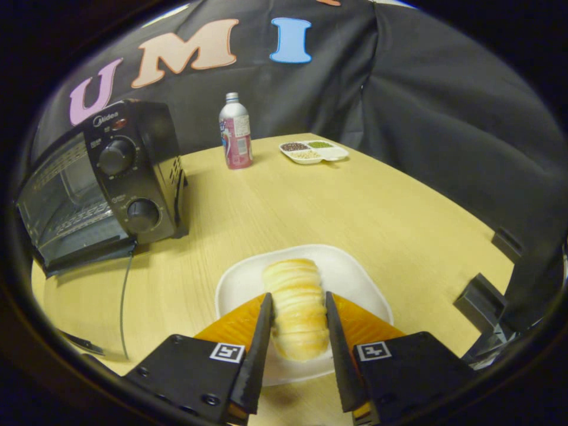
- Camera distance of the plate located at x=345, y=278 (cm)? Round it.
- 16 cm from the camera.
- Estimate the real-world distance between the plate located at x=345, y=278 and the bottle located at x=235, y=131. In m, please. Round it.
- Around 0.37 m.
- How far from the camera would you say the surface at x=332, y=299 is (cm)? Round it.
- The surface at x=332, y=299 sits about 12 cm away.
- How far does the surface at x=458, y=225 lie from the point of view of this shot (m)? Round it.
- I'd say 0.21 m.
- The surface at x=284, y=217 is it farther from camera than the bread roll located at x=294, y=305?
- Yes
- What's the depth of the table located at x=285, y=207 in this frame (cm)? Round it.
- Its depth is about 28 cm.
